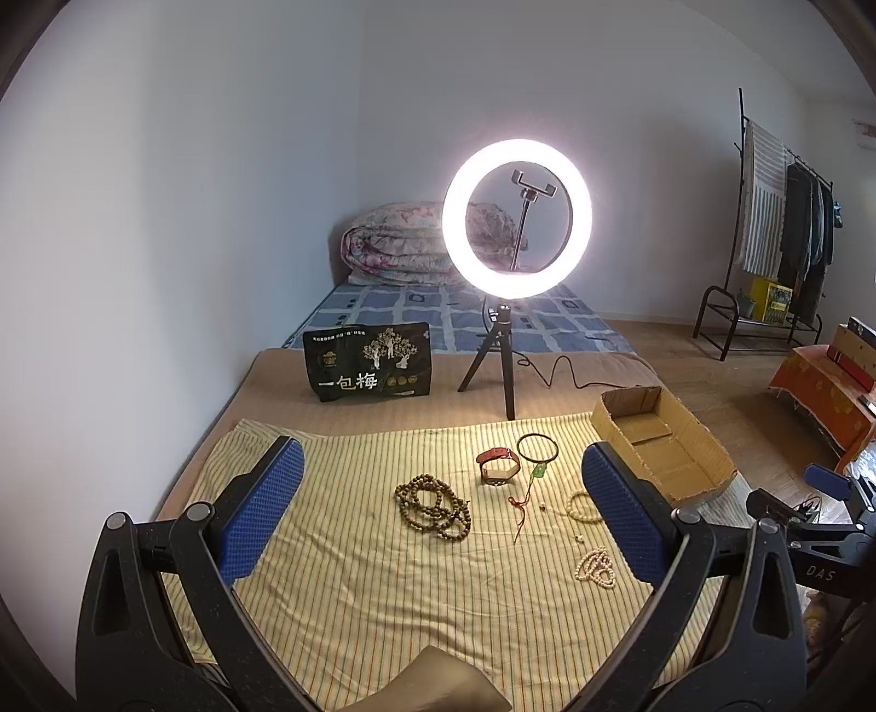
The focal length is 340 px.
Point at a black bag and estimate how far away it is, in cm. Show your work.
Position in the image: (354, 359)
Endpoints: (306, 365), (430, 357)
Size in pixels = sqrt((430 - 306)^2 + (365 - 357)^2) = 124 px
True size: about 23.4 cm
Depth = focal length * true size / size in pixels = 340 * 23.4 / 124 = 64.2 cm
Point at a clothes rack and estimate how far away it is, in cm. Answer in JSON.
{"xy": [728, 313], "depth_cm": 151.0}
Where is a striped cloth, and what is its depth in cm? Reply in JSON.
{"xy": [348, 592], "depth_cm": 29.8}
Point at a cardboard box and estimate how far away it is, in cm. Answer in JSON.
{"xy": [670, 451], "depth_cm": 48.1}
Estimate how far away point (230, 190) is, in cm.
53.7
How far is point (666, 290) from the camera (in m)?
1.856
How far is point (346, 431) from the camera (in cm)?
55.2
